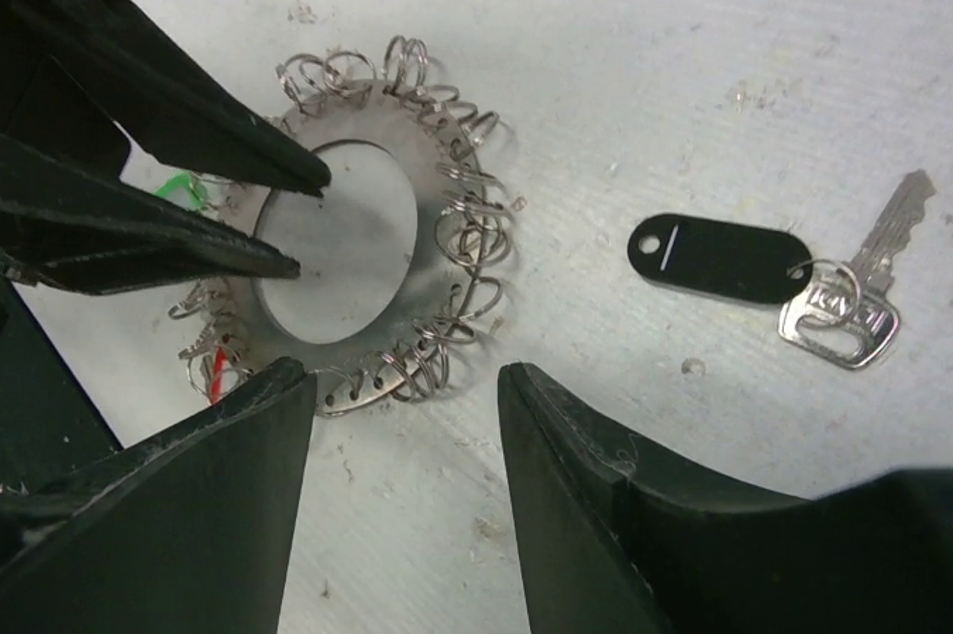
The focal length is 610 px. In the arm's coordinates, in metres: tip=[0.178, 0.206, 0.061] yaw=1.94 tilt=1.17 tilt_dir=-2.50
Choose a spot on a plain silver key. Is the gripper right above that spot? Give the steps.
Plain silver key: at (904, 212)
Where the gripper would land: (508, 385)
Error right in the image ≈ 0.110 m
Error up in the image ≈ 0.039 m
Image right, in the arm's axes = (cos(yaw), sin(yaw)) = (cos(1.94), sin(1.94)) = (-0.361, 0.933)
Image up, in the arm's axes = (-sin(yaw), cos(yaw)) = (-0.933, -0.361)
Move = error right * image right + error up * image up = 0.110 * (-0.361, 0.933) + 0.039 * (-0.933, -0.361) = (-0.076, 0.089) m
Goal = tip + move = (0.178, 0.206) + (-0.076, 0.089) = (0.102, 0.295) m
Length of the move = sqrt((-0.076)^2 + 0.089^2) = 0.117 m
Lined up (within 0.02 m)? 0.117 >= 0.02, so no
